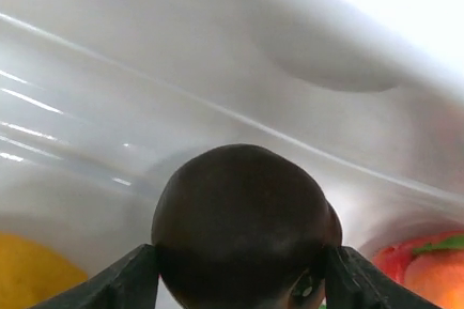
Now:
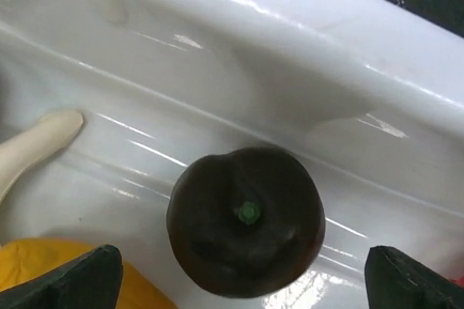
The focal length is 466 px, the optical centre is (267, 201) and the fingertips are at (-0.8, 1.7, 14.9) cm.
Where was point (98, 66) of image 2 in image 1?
[6, 12]
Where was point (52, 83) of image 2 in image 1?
out of view
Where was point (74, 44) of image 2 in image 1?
out of view
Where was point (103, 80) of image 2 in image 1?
[10, 30]
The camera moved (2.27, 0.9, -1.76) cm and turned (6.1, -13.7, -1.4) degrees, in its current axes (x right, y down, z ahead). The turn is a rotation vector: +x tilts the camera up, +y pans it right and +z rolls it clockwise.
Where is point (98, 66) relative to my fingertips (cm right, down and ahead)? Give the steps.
In image 1: (6, 12)
Lens distortion: small
Without the rotation = (6, 12) rotated by (-6.1, 13.7, 1.4) degrees = (147, 78)
Shift in x = 147 − 98 = 49 px
Pixels from centre = 147 − 267 = -120 px
Depth = (focal length × move right − pixels from centre × move ahead) / shift = (466 × 2.27 − (-120) × (-1.76)) / 49 = (1057.82 − 211.2) / 49 = 846.62 / 49 = 17.3 cm
Right of the camera = (x − centre x) × depth / focal length = (98 − 267) × 17.3 / 466 = -6.3 cm
Down from the camera = (y − centre y) × depth / focal length = (66 − 201) × 17.3 / 466 = -5.0 cm
From the fingertips = (right, down, depth) − fingertips = (-6.3, -5.0, 17.3) − (-0.8, 1.7, 14.9) = (-5.5, -6.7, 2.4) cm
If I closed now, would that point be between the fingertips? no
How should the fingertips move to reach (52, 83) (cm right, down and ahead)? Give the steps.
In image 1: out of view, so can't triangulate
Estimated depth ≈ 19.8 cm
Right of the camera = (x − centre x) × depth / focal length = (52 − 267) × 19.8 / 466 = -9.1 cm
Down from the camera = (y − centre y) × depth / focal length = (83 − 201) × 19.8 / 466 = -5.0 cm
From the fingertips = (right, down, depth) − fingertips = (-9.1, -5.0, 19.8) − (-0.8, 1.7, 14.9) = (-8.3, -6.7, 4.9) cm
If I closed now, would that point be between the fingertips? no
